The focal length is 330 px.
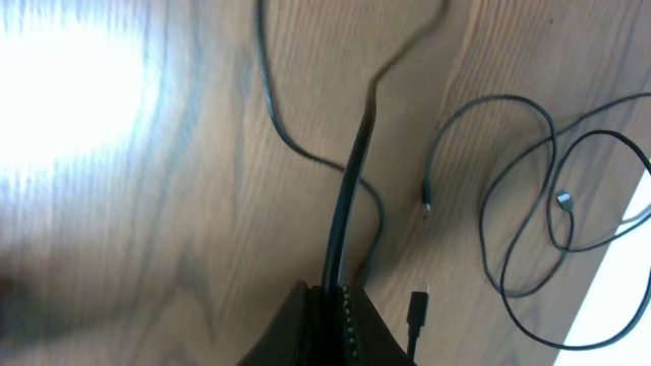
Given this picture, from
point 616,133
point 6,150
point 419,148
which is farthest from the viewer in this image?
point 616,133

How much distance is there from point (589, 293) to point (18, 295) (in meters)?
0.704

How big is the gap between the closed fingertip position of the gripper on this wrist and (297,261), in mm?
262

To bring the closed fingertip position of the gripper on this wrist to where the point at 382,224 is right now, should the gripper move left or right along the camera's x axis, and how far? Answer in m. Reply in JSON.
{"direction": "right", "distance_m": 0.062}

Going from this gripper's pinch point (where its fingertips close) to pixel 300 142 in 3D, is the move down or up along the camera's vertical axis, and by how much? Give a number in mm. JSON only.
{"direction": "up", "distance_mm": 72}

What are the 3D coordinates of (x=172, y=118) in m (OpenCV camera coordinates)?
(-0.131, -0.055, 0.277)

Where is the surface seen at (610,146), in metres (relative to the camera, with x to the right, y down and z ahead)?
(0.370, -0.048, 0.428)

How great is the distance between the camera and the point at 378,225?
0.366 meters

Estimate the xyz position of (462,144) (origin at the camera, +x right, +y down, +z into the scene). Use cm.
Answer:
(14.9, -4.3, 36.7)

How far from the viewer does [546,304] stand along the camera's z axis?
486 mm

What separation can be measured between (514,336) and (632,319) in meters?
0.149

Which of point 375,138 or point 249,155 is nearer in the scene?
point 249,155

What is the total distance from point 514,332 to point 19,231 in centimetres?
60.2

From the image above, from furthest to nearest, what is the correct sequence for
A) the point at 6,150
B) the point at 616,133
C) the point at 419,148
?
the point at 616,133 > the point at 419,148 > the point at 6,150

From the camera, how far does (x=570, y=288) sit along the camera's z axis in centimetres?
48.9

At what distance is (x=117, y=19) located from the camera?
0.811ft

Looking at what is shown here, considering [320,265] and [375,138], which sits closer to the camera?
[375,138]

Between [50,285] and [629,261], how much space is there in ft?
2.267

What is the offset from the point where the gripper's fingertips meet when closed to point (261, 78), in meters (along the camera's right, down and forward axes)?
(-0.057, -0.125, 0.193)

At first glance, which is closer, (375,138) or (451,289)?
(375,138)

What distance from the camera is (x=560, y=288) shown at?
48.3 centimetres

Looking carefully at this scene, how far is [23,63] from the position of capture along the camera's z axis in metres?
0.240

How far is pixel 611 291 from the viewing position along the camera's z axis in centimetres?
47.2

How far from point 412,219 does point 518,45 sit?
218mm

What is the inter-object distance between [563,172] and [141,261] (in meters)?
0.495

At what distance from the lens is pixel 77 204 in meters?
0.277

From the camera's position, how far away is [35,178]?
10.33 inches
